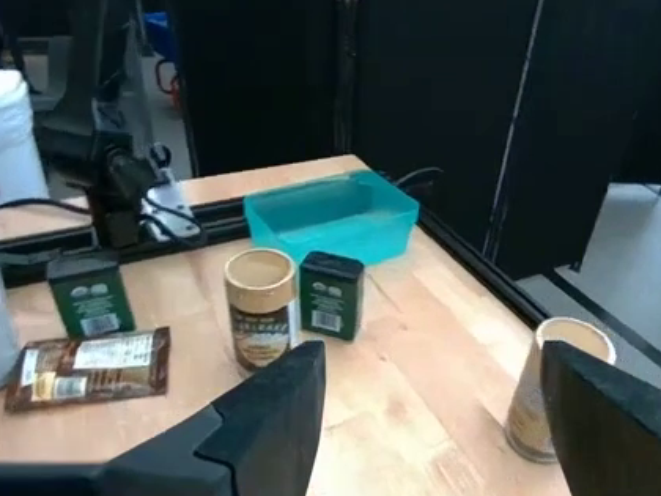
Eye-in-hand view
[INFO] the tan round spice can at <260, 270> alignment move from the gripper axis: Left 0.116 m and down 0.096 m
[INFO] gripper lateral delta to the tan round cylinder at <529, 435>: Right 0.104 m
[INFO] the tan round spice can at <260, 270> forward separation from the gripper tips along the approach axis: 0.308 m
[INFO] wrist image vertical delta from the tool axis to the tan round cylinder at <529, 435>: Down 0.210 m
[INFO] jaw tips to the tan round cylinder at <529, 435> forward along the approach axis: 0.237 m
